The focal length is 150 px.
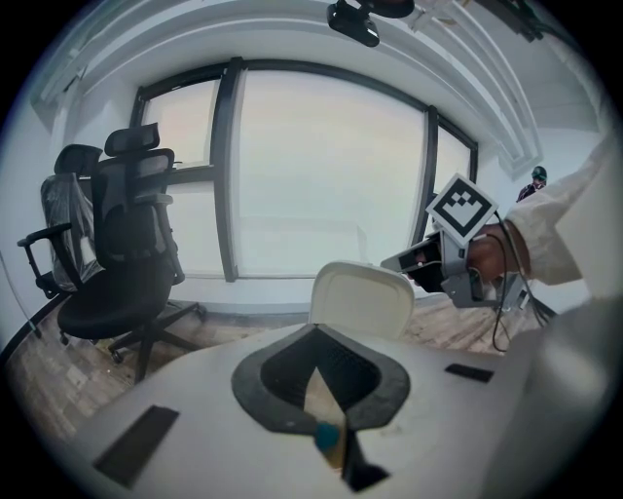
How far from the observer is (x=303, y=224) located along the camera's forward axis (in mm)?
1106

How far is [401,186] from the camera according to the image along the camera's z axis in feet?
3.647

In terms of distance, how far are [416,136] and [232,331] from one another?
6.786 ft

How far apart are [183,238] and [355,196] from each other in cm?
142.9

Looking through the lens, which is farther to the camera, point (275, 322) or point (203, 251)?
point (203, 251)

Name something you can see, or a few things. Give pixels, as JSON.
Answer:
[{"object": "large window", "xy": [331, 174]}]

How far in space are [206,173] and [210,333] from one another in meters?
1.027

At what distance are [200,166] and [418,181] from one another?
1787mm

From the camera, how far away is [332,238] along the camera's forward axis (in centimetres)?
118.0

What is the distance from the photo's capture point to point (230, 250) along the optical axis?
1.009m

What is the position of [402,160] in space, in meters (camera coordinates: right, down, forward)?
(0.772, -0.773, 1.029)

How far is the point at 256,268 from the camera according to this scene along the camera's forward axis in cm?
117.4

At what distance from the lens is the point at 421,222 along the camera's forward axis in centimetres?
117.6

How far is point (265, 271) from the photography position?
46.97 inches

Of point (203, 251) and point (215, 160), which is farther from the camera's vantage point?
point (203, 251)

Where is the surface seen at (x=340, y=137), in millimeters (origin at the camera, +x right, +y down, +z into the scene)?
(204, -824, 913)

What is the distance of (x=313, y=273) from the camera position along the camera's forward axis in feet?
4.152

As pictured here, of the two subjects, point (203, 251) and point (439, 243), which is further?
point (203, 251)
